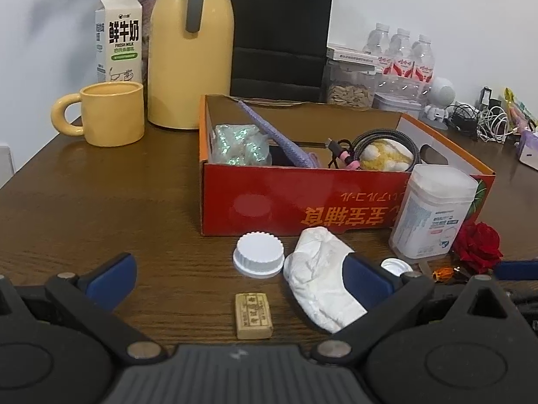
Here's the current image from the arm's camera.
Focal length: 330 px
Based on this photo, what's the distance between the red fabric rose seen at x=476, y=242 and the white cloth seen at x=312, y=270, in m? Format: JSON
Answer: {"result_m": 0.179}
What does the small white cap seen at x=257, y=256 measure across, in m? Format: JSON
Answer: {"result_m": 0.038}
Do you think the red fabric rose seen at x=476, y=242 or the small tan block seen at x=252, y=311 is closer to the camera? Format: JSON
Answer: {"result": "small tan block"}
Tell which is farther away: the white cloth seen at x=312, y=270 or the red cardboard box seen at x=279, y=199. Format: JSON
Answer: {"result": "red cardboard box"}
